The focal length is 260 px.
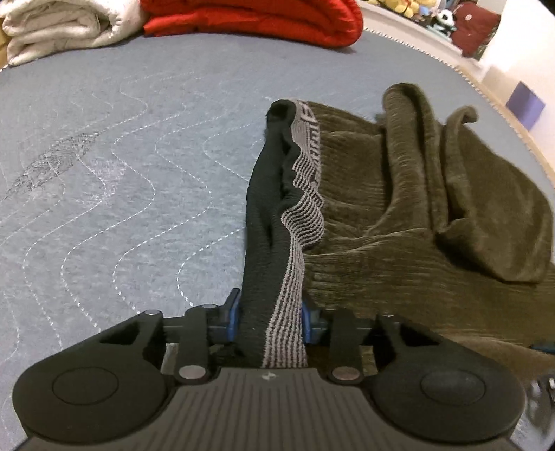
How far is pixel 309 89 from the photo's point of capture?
387mm

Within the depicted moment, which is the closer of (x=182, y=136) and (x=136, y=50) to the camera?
(x=182, y=136)

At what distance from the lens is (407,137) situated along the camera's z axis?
25.7cm

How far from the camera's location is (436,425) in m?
0.036

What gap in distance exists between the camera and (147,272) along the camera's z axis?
17.6 centimetres

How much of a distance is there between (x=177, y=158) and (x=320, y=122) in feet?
0.524

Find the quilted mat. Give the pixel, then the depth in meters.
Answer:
(102, 173), 0.221 meters

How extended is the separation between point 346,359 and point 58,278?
21.6cm

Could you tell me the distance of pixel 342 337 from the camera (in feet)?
0.263

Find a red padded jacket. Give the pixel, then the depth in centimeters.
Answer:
(250,15), 49.1 centimeters

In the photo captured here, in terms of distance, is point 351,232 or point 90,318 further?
point 351,232

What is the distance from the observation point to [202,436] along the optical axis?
3.8 centimetres

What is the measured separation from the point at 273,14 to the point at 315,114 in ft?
1.465

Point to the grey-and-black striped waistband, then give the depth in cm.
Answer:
(302, 208), 16.7 cm

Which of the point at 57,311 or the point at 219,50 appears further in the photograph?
the point at 219,50

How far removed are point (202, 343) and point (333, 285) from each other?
0.122 metres

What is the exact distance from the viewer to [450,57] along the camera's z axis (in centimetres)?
95.4

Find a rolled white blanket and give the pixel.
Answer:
(63, 25)

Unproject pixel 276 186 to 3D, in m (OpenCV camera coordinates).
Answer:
(-0.001, -0.028, 0.188)

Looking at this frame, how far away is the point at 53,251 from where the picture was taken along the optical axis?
16.6 centimetres

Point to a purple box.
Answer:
(524, 103)

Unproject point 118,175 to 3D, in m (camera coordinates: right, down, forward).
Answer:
(-0.156, -0.051, 0.223)
